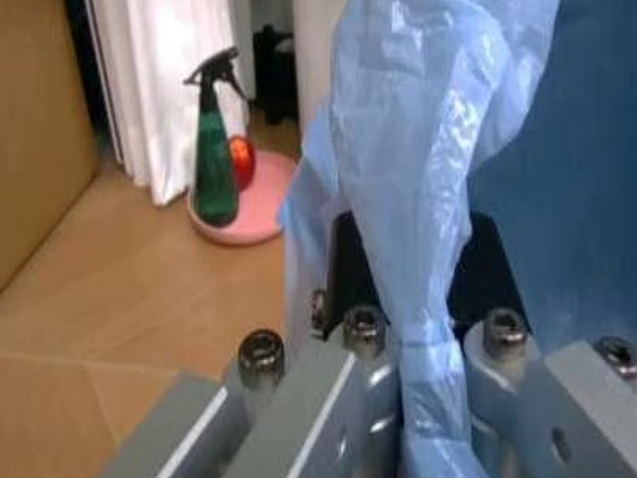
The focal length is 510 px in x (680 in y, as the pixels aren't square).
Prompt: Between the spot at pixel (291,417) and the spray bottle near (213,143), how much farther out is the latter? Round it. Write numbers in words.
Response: seventy-six centimetres

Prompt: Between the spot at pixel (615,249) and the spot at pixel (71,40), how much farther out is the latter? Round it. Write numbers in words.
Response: sixty-seven centimetres

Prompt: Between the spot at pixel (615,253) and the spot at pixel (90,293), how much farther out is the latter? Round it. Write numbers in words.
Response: fifty-eight centimetres

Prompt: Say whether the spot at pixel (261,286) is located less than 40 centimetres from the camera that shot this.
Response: nope

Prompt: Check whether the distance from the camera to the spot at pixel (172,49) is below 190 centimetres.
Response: yep

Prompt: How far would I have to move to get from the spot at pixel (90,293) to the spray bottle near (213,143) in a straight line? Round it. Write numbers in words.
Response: twenty-five centimetres

